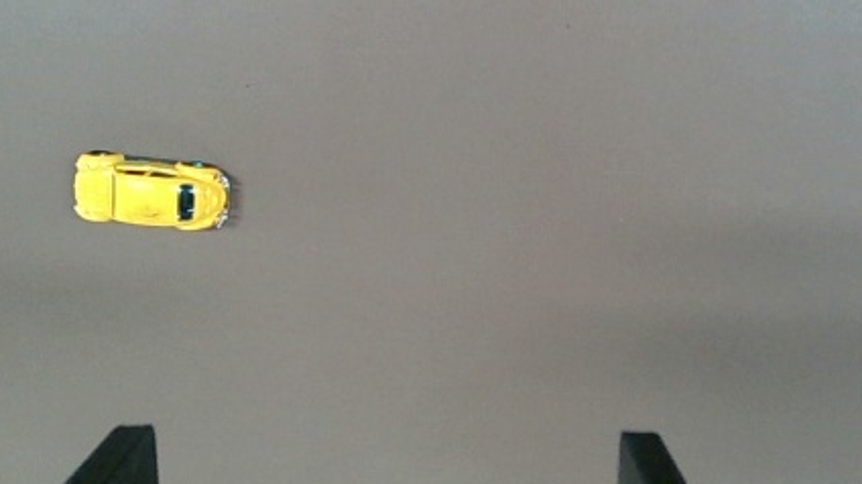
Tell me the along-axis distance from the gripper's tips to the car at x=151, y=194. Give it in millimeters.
Around 366 mm.

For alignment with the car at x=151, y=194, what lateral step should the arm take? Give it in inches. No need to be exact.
Left: 7 in.

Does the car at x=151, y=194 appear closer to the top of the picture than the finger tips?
Yes.

